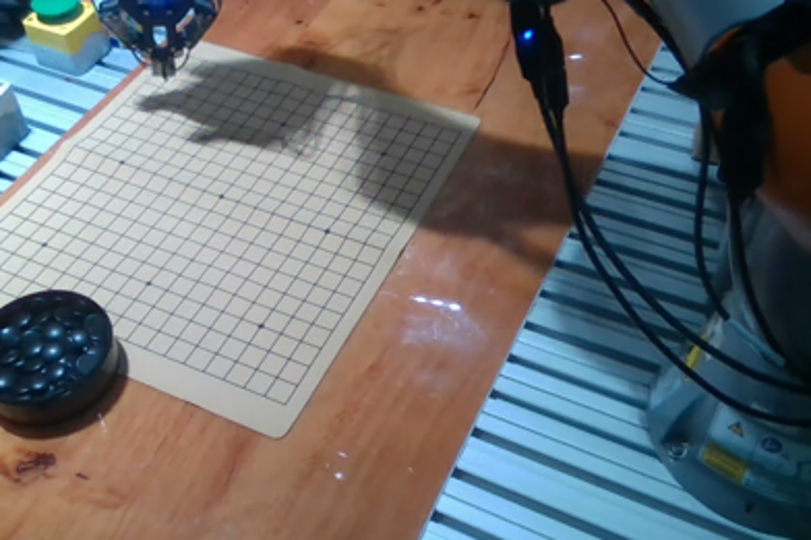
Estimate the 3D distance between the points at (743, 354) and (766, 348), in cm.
2.1
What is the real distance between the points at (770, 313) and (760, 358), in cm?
3.3
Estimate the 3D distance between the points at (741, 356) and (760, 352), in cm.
1.8
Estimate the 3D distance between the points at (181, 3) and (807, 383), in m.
0.76
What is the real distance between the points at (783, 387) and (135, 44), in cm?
78.8
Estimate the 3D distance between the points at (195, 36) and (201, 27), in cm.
1.4
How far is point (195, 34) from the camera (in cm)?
110.6
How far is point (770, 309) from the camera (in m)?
0.68
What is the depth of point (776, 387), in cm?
68.0
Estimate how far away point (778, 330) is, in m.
0.67
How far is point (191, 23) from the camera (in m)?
1.12
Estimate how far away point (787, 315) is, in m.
0.67
